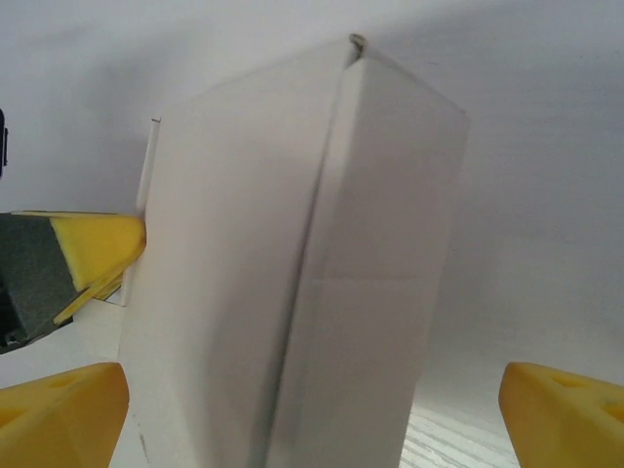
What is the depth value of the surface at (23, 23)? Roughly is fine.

About 42 cm from the camera.

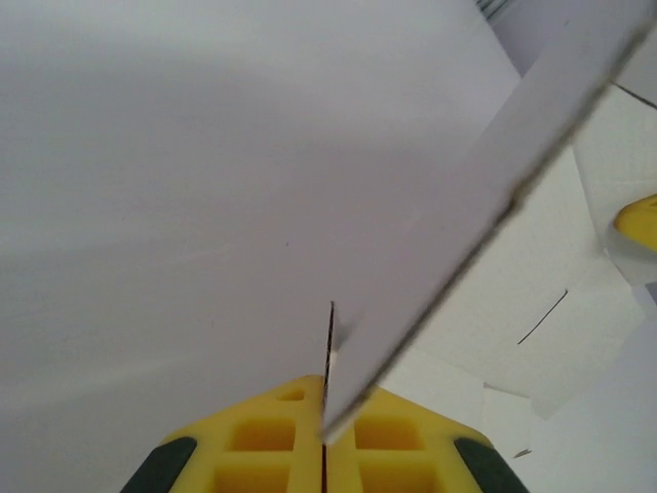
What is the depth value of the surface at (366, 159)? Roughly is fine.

About 32 cm from the camera.

